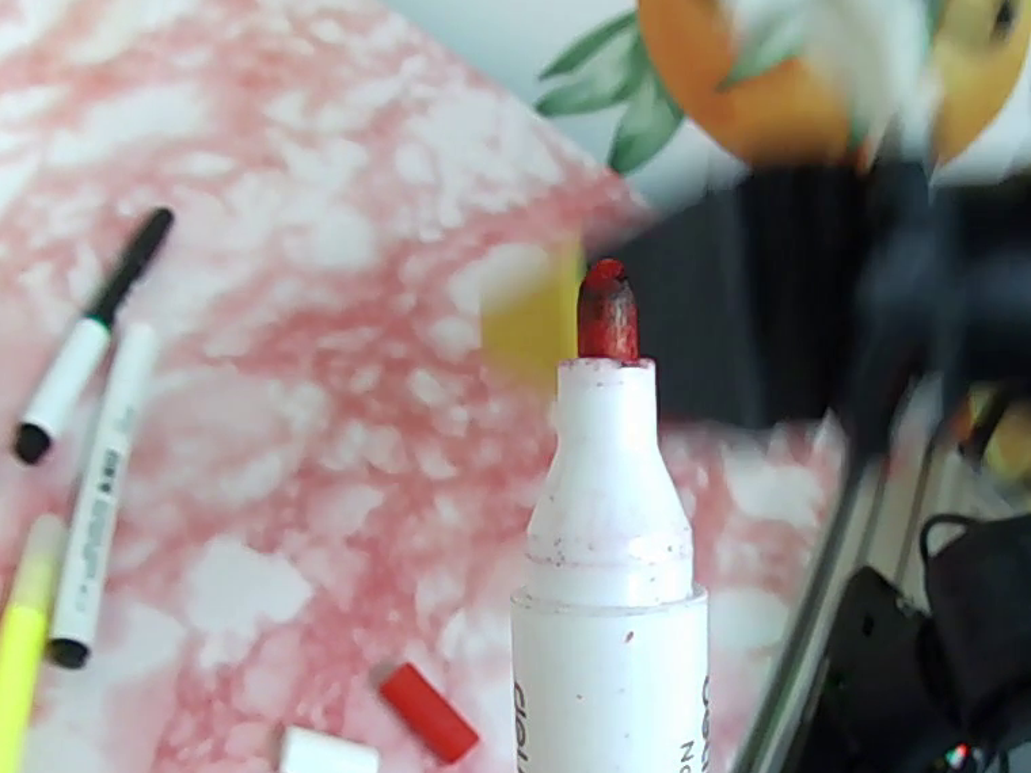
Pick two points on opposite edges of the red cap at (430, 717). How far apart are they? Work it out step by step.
True size ≈ 3.8 cm
Edges: (388, 675), (465, 752)
Apparent size = √((465 − 388)² + (752 − 675)²) = 109 px
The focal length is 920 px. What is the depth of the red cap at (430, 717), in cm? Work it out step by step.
Depth = focal length × true size / apparent size = 920 × 3.8 / 109 = 32.1 cm
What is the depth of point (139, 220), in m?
0.37
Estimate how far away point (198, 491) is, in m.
0.32
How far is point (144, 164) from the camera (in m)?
0.39
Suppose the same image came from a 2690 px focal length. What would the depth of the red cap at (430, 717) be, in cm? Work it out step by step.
Depth = focal length × true size / apparent size = 2690 × 3.8 / 109 = 93.8 cm
